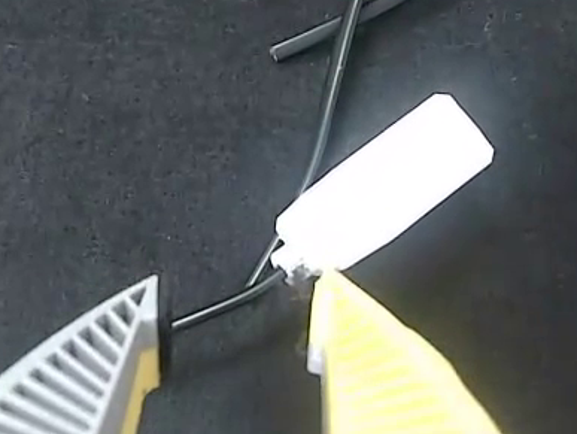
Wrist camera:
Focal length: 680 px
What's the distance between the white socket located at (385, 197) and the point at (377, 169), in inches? about 0.3 in
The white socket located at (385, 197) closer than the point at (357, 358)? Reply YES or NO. NO
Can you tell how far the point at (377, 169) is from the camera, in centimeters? about 16.3 cm
